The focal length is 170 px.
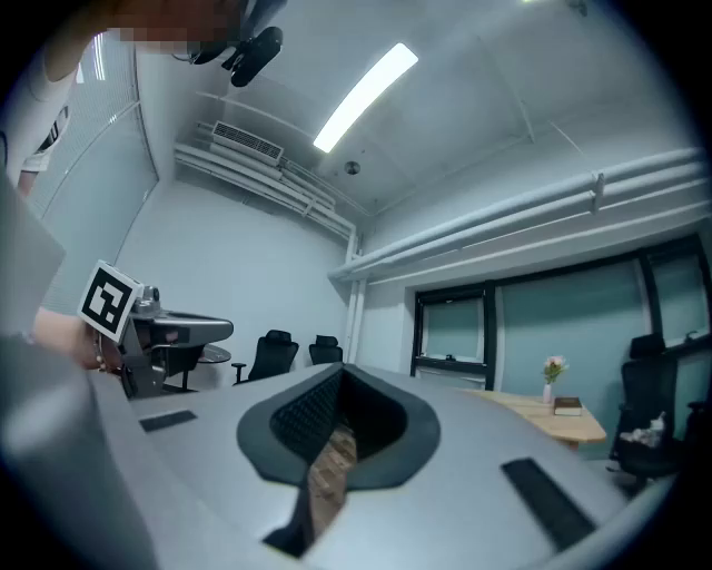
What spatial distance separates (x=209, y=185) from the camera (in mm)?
1760

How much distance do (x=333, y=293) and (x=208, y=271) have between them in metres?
1.82

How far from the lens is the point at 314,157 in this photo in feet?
6.42

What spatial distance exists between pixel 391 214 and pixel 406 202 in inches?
12.45

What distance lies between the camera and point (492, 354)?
4.164 ft

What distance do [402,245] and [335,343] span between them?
1625 mm

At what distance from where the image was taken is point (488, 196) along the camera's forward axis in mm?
1319

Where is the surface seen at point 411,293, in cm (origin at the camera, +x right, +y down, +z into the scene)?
(81.2, 11.1, 214.5)

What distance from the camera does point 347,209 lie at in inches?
113.17

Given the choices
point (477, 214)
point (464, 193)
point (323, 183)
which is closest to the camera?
point (477, 214)

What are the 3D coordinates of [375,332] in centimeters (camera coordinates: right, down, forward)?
(36.4, 67.3, 231.9)

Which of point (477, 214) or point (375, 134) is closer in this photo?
point (477, 214)

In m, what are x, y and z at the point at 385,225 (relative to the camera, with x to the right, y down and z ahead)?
(0.566, -0.947, 2.549)

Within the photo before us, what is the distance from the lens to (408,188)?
7.490ft

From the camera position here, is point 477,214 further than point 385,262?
No

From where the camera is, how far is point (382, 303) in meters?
2.37

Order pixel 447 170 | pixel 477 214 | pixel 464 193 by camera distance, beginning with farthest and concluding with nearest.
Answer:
pixel 447 170 → pixel 464 193 → pixel 477 214

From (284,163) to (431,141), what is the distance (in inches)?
73.72

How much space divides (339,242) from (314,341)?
1.76m

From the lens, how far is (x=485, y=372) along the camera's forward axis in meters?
1.28

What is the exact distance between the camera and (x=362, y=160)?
78.98 inches

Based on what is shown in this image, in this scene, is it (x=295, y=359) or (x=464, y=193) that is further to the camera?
(x=295, y=359)

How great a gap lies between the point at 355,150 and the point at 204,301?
105.93 inches
